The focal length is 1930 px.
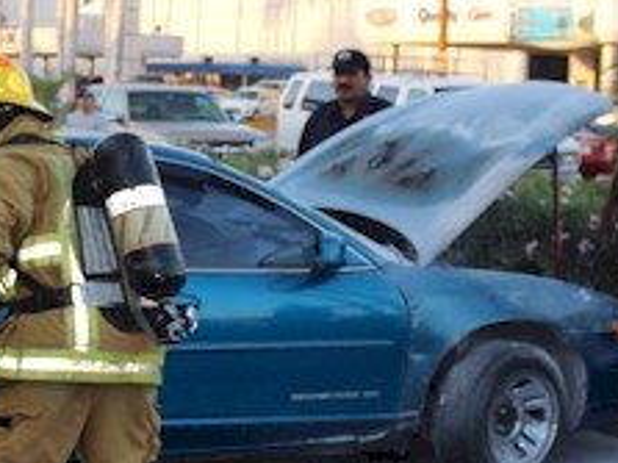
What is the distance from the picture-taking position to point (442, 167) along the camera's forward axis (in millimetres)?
8272

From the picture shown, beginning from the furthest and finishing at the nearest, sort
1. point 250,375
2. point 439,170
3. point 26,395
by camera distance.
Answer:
point 439,170 > point 250,375 > point 26,395

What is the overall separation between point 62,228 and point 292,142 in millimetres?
25537

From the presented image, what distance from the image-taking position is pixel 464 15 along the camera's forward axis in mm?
53404

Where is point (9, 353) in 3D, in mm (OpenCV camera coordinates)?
(-771, 314, 4939)

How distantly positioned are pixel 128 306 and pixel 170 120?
77.1 feet

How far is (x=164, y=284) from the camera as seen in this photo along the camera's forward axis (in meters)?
5.00

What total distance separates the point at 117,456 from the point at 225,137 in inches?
916

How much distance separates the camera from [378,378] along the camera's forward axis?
7169 millimetres

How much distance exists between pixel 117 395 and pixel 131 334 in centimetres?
17

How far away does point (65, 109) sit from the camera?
28054 mm

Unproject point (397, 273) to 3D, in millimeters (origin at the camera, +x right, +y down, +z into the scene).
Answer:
(336, 158, 7369)

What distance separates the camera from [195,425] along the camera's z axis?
675cm

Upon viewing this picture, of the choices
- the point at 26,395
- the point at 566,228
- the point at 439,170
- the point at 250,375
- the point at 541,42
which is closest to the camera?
the point at 26,395

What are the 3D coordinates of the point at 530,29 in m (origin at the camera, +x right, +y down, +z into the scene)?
(5.85, -5.35, 51.22)

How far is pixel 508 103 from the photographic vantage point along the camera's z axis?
8517 mm

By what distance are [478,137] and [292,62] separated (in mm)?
66399

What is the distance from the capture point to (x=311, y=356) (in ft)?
22.9

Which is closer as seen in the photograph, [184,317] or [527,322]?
[184,317]

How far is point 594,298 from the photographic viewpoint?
7919mm

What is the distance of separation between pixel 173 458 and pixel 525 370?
4.85 feet

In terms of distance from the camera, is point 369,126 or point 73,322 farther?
point 369,126

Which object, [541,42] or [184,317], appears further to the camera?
[541,42]
